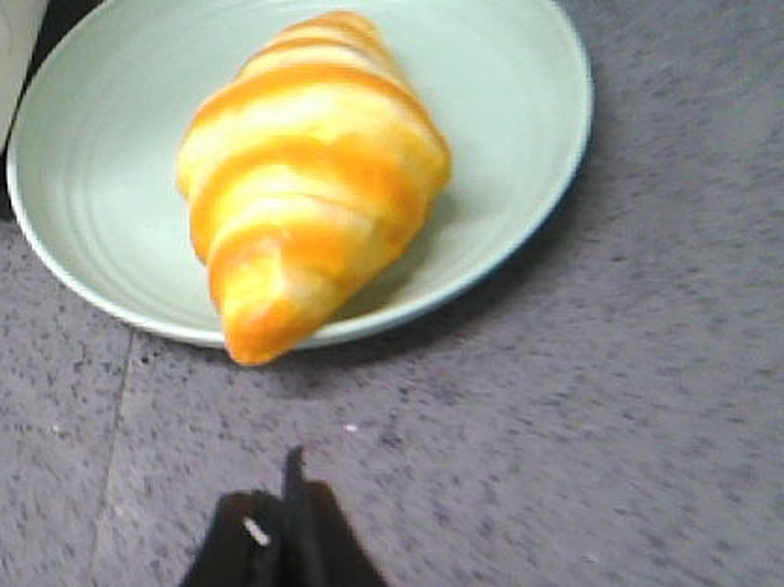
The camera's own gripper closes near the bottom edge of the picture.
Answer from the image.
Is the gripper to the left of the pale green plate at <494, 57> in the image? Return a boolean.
True
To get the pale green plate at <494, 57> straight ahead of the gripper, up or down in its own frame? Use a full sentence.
In the gripper frame, pointing straight at the pale green plate at <494, 57> requires the gripper to move up.
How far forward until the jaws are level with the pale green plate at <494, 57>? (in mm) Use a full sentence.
In the gripper's forward direction, the gap from the tips to the pale green plate at <494, 57> measures 243 millimetres.
